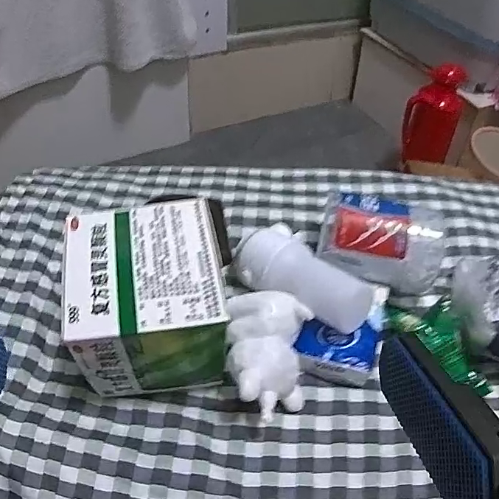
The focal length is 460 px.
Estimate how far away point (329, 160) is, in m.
1.25
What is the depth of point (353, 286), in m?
0.26
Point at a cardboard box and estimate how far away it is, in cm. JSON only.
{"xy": [145, 317], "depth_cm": 20.1}
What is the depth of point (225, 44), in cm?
119.2
